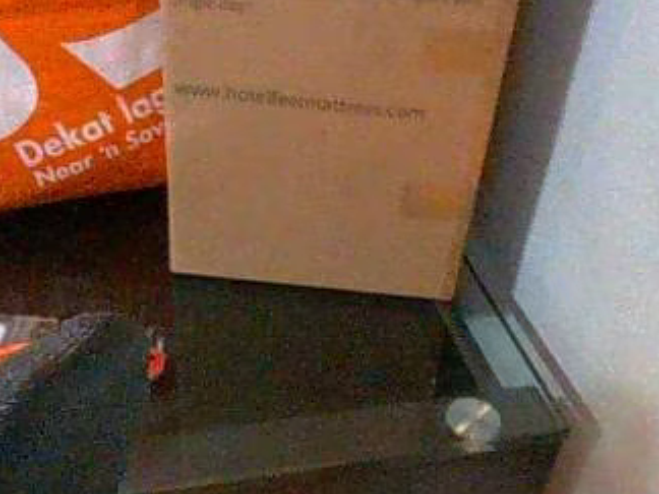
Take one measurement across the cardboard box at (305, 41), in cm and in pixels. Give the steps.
True size ~ 15.4 cm
Opposite edges: (165, 41), (507, 41)
Apparent size = 507 - 165 = 342 px
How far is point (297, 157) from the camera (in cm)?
40.5
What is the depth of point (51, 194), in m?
0.47
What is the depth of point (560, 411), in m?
0.41
